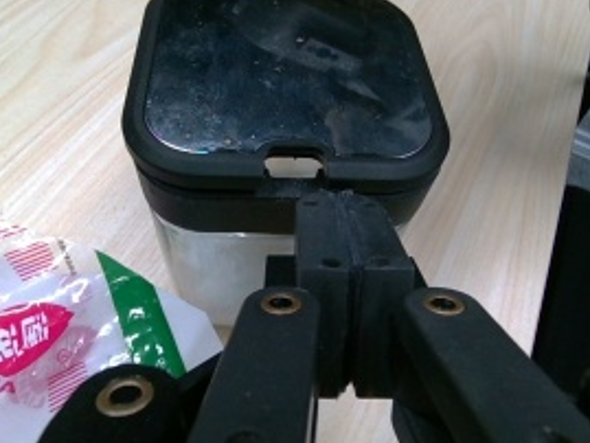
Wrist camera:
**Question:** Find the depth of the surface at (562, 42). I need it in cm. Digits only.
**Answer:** 29.3

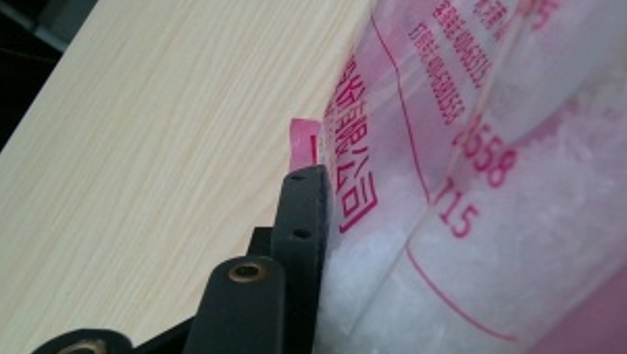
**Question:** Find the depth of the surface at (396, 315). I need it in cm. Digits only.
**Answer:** 6.6

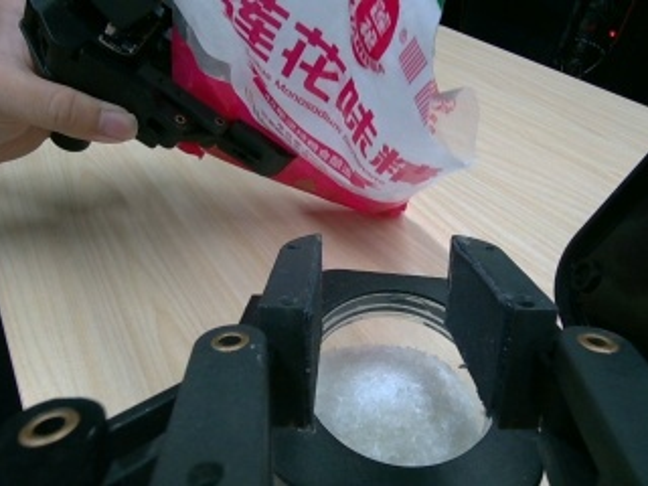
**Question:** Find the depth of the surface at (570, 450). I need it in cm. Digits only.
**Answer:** 6.6

